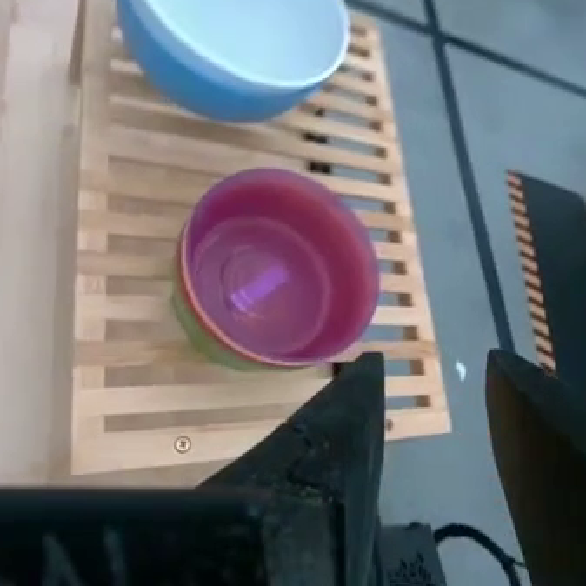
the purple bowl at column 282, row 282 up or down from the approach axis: down
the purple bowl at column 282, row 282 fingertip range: 26.0 cm
